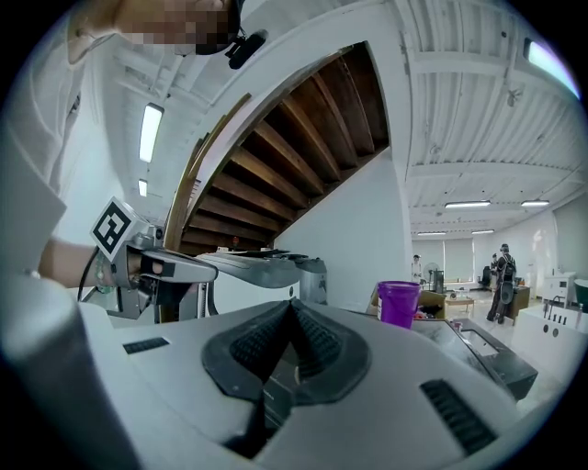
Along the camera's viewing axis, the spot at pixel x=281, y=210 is 1.8 m out.
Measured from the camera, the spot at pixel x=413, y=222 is 4.0 m away.
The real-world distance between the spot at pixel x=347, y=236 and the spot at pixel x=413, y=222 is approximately 4.3 m.
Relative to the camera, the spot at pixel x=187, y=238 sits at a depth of 1.4 m.
